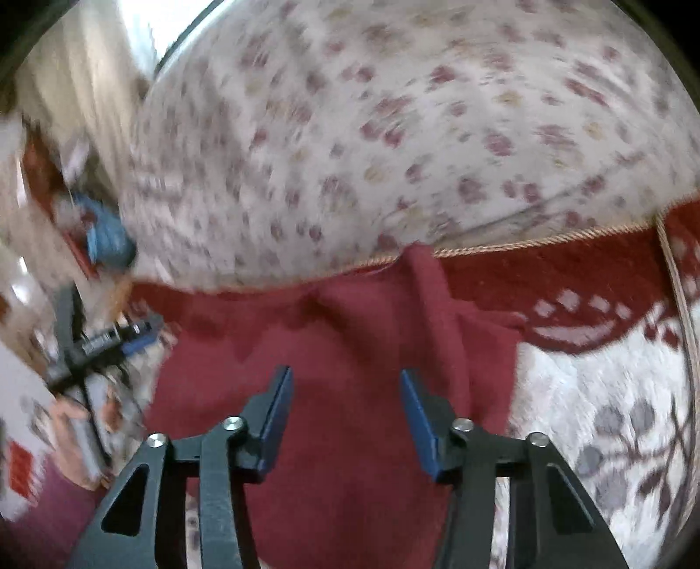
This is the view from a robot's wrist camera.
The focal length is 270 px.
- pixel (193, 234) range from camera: 47.3 centimetres
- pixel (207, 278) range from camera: 51.0 centimetres
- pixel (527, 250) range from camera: 23.0 centimetres
